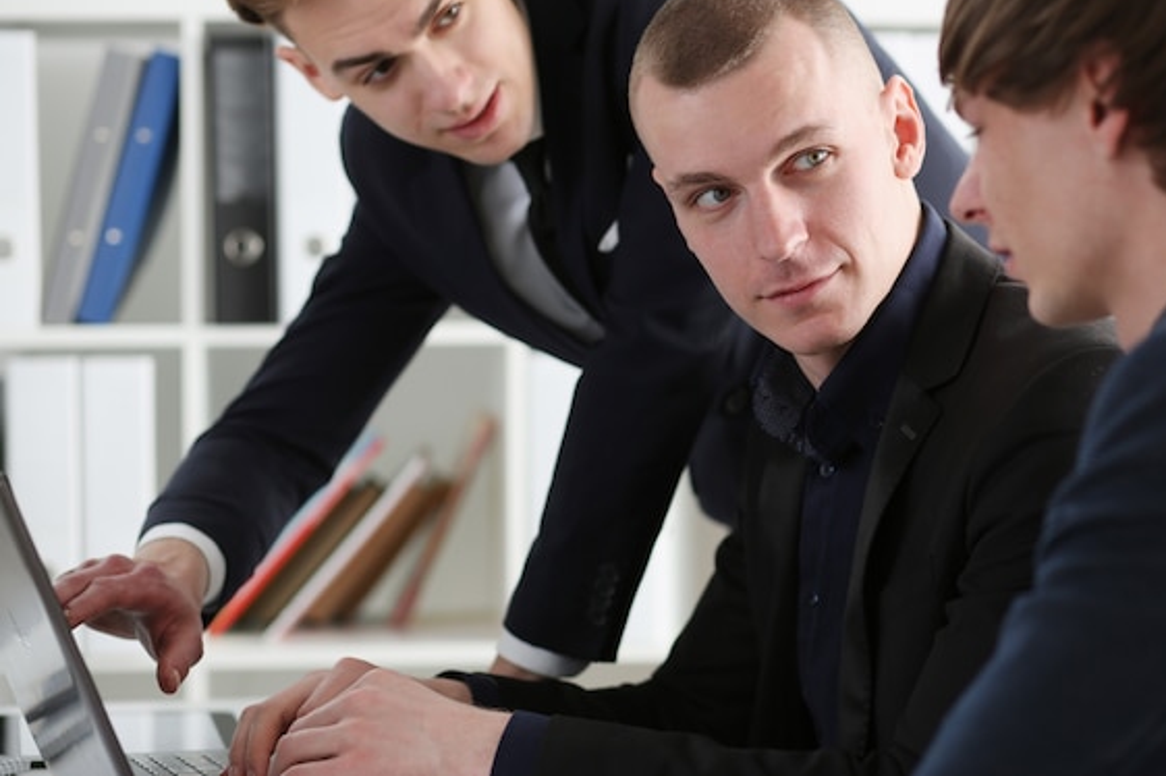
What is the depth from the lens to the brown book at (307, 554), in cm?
300.7
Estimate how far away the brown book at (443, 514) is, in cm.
306.8
